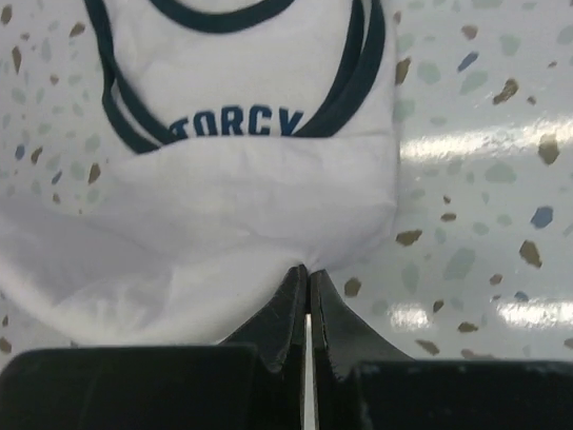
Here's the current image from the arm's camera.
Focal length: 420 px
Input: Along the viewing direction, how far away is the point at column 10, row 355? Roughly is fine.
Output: 44 centimeters.
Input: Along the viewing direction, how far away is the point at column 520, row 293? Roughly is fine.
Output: 27 centimeters.
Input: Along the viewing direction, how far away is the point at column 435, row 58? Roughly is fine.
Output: 29 centimeters.
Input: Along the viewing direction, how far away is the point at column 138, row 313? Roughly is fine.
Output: 18 centimeters.
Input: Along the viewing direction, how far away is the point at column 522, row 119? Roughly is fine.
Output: 27 centimeters.
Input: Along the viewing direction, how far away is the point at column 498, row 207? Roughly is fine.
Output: 28 centimeters.
